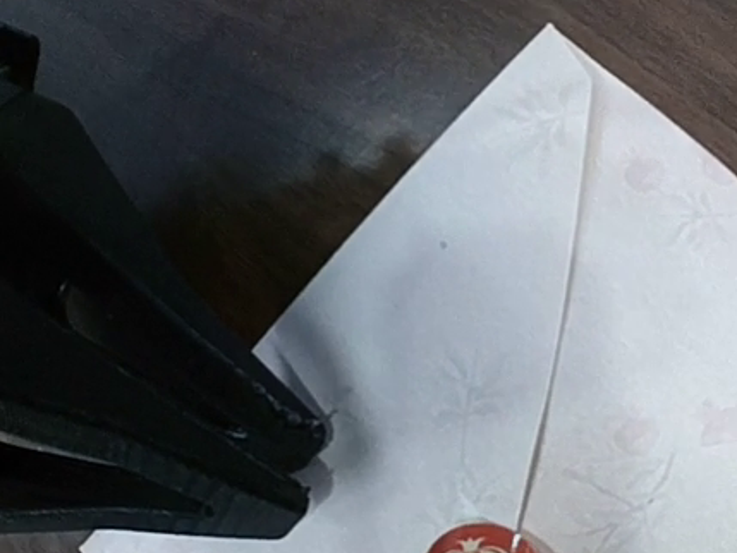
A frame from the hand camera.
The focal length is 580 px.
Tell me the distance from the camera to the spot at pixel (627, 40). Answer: Roughly 0.100 m.
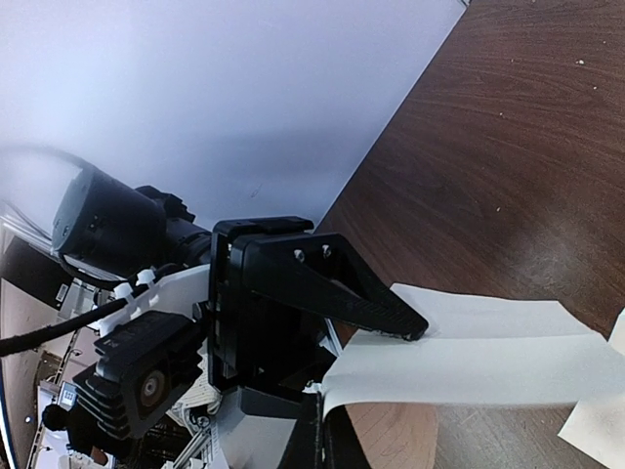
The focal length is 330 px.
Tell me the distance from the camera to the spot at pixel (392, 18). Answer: Roughly 0.599 m.
